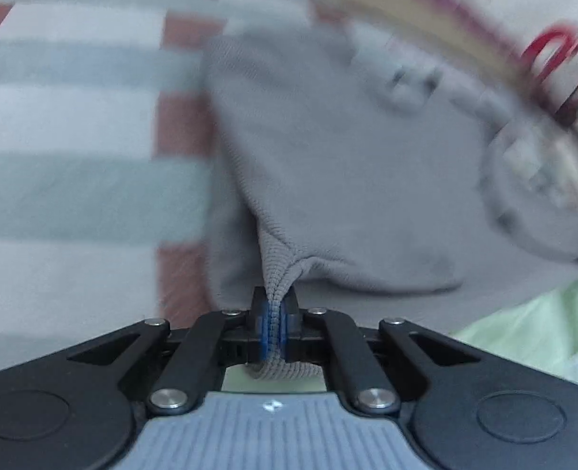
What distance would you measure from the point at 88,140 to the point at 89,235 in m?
0.072

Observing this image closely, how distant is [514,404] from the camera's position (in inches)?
2.23

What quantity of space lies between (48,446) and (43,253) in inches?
6.27

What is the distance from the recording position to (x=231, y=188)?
0.734 ft

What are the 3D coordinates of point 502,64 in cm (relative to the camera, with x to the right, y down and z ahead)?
(52.2, -39.6, 66.8)

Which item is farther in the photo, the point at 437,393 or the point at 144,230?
the point at 144,230

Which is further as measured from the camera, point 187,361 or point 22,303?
point 22,303

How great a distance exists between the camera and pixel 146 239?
7.87 inches

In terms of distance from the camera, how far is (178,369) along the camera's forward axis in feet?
0.240

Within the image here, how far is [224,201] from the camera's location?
0.720ft

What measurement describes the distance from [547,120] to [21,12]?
1.044 metres

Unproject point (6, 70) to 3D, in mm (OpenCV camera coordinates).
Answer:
(-229, -131, 196)

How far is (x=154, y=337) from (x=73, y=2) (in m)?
0.366

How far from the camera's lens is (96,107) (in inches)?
8.72

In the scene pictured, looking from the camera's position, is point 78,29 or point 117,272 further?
point 78,29

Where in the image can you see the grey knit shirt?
[342,167]

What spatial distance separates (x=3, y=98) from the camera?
0.614 feet

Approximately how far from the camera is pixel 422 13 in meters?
0.536
